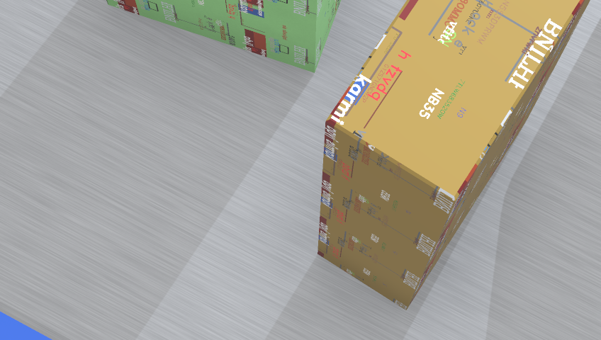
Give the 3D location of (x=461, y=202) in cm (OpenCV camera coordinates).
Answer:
(4.6, 0.9, 41.0)

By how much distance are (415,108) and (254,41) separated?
0.601 feet

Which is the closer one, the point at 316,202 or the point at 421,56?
the point at 421,56

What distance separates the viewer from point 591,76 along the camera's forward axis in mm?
556

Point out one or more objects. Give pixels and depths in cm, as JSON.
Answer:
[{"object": "box", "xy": [431, 130], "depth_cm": 36.9}]

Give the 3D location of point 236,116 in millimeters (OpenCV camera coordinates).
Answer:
(-25, -20, 552)

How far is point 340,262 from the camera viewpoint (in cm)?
52.6

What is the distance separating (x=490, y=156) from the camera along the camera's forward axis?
0.41 m

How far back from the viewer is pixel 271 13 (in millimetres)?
509

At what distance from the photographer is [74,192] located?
0.54 metres

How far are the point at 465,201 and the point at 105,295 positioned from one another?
0.517 ft

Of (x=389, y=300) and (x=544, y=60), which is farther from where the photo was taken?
(x=389, y=300)

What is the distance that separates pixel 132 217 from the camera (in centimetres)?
54.2

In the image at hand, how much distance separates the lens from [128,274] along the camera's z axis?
53.6cm

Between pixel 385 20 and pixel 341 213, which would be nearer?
pixel 341 213

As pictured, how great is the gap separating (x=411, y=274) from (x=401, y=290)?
34 millimetres

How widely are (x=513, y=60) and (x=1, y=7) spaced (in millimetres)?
259

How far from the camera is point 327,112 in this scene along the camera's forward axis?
0.55m
